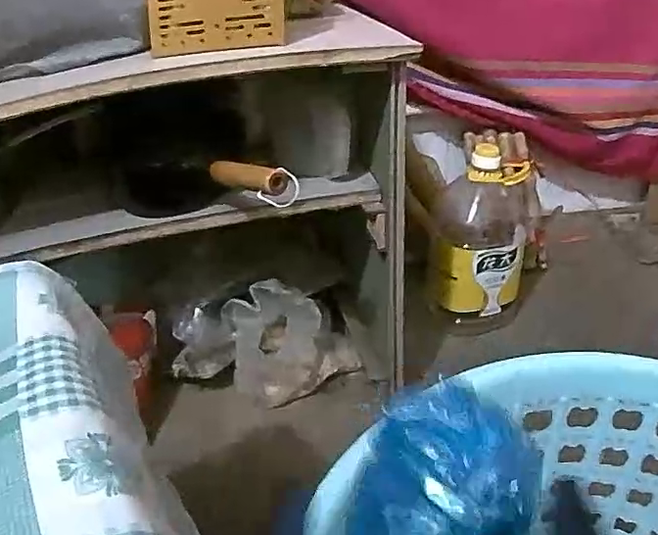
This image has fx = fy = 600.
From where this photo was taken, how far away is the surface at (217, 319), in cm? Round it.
88
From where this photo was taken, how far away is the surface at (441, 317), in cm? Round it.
111
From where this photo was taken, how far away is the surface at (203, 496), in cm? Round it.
81
